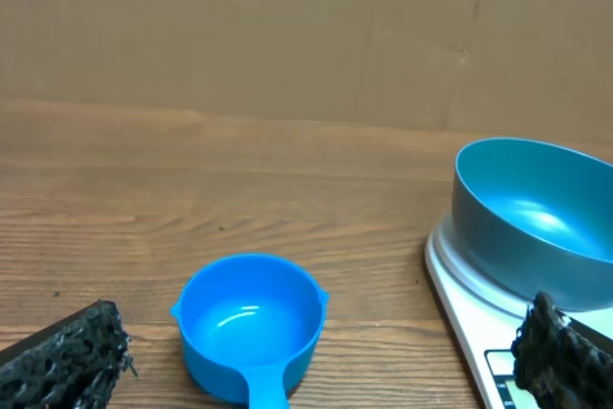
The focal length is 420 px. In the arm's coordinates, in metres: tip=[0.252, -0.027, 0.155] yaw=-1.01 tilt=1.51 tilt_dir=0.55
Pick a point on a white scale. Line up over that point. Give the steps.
White scale: at (485, 307)
Going straight down, the gripper lands: below the image
Gap right in the image: about 0.138 m
Gap up in the image: about 0.152 m
Image right, in the arm's axes = (cos(yaw), sin(yaw)) = (cos(-1.01), sin(-1.01)) = (0.532, -0.847)
Image up, in the arm's axes = (-sin(yaw), cos(yaw)) = (0.847, 0.532)
Move = gap right * image right + gap up * image up = 0.138 * (0.532, -0.847) + 0.152 * (0.847, 0.532) = (0.202, -0.036) m
New position = tip + move = (0.252, -0.027) + (0.202, -0.036) = (0.454, -0.063) m
Distance to move = sqrt(0.202^2 + (-0.036)^2) = 0.205 m
Lined up before the move (within 0.02 m)? 0.205 >= 0.02, so no
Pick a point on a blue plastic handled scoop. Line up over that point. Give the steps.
Blue plastic handled scoop: at (249, 307)
Going straight down, the gripper lands: below the image
Gap right in the image: about -0.031 m
Gap up in the image: about 0.140 m
Image right, in the arm's axes = (cos(yaw), sin(yaw)) = (cos(-1.01), sin(-1.01)) = (0.532, -0.847)
Image up, in the arm's axes = (-sin(yaw), cos(yaw)) = (0.847, 0.532)
Move = gap right * image right + gap up * image up = -0.031 * (0.532, -0.847) + 0.140 * (0.847, 0.532) = (0.102, 0.101) m
New position = tip + move = (0.252, -0.027) + (0.102, 0.101) = (0.354, 0.074) m
Distance to move = sqrt(0.102^2 + 0.101^2) = 0.144 m
Lined up before the move (within 0.02 m)? 0.144 >= 0.02, so no
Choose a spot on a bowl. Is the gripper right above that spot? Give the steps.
Bowl: at (571, 230)
Going straight down, the gripper lands: below the image
Gap right in the image: about 0.237 m
Gap up in the image: about 0.234 m
Image right, in the arm's axes = (cos(yaw), sin(yaw)) = (cos(-1.01), sin(-1.01)) = (0.532, -0.847)
Image up, in the arm's axes = (-sin(yaw), cos(yaw)) = (0.847, 0.532)
Move = gap right * image right + gap up * image up = 0.237 * (0.532, -0.847) + 0.234 * (0.847, 0.532) = (0.324, -0.076) m
New position = tip + move = (0.252, -0.027) + (0.324, -0.076) = (0.576, -0.103) m
Distance to move = sqrt(0.324^2 + (-0.076)^2) = 0.333 m
Lined up (within 0.02 m)? 0.333 >= 0.02, so no
